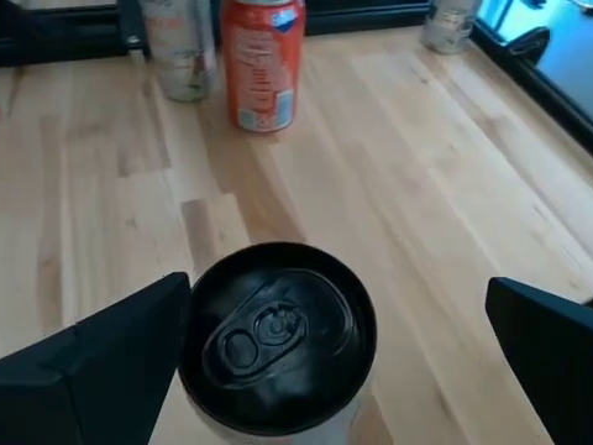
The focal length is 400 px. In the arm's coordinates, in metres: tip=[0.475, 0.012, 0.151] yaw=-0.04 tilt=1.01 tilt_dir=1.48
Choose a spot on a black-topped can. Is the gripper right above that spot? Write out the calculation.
Black-topped can: at (282, 338)
Spot straight below the gripper: (345, 302)
Gap right in the picture ~ -0.018 m
Gap up in the picture ~ -0.012 m
Picture right, in the arm's axes = (cos(yaw), sin(yaw)) = (cos(-0.04), sin(-0.04)) = (0.999, -0.040)
Picture up, in the arm's axes = (-sin(yaw), cos(yaw)) = (0.040, 0.999)
Move = gap right * picture right + gap up * picture up = -0.018 * (0.999, -0.040) + (-0.012) * (0.040, 0.999) = (-0.018, -0.011) m
Goal = tip + move = (0.475, 0.012) + (-0.018, -0.011) = (0.457, 0.001) m
Distance to move = sqrt((-0.018)**2 + (-0.011)**2) = 0.021 m
Lined up (within 0.02 m)? 0.021 >= 0.02, so no
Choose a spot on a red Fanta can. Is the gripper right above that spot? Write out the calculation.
Red Fanta can: at (262, 26)
Spot straight below the gripper: (345, 302)
Gap right in the picture ~ -0.043 m
Gap up in the picture ~ 0.238 m
Picture right, in the arm's axes = (cos(yaw), sin(yaw)) = (cos(-0.04), sin(-0.04)) = (0.999, -0.040)
Picture up, in the arm's axes = (-sin(yaw), cos(yaw)) = (0.040, 0.999)
Move = gap right * picture right + gap up * picture up = -0.043 * (0.999, -0.040) + 0.238 * (0.040, 0.999) = (-0.033, 0.239) m
Goal = tip + move = (0.475, 0.012) + (-0.033, 0.239) = (0.442, 0.251) m
Distance to move = sqrt((-0.033)**2 + 0.239**2) = 0.241 m
Lined up (within 0.02 m)? 0.241 >= 0.02, so no
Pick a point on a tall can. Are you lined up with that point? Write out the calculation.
Tall can: at (177, 19)
Spot straight below the gripper: (345, 302)
Gap right in the picture ~ -0.119 m
Gap up in the picture ~ 0.286 m
Picture right, in the arm's axes = (cos(yaw), sin(yaw)) = (cos(-0.04), sin(-0.04)) = (0.999, -0.040)
Picture up, in the arm's axes = (-sin(yaw), cos(yaw)) = (0.040, 0.999)
Move = gap right * picture right + gap up * picture up = -0.119 * (0.999, -0.040) + 0.286 * (0.040, 0.999) = (-0.107, 0.290) m
Goal = tip + move = (0.475, 0.012) + (-0.107, 0.290) = (0.368, 0.302) m
Distance to move = sqrt((-0.107)**2 + 0.290**2) = 0.309 m
Lined up (within 0.02 m)? 0.309 >= 0.02, so no
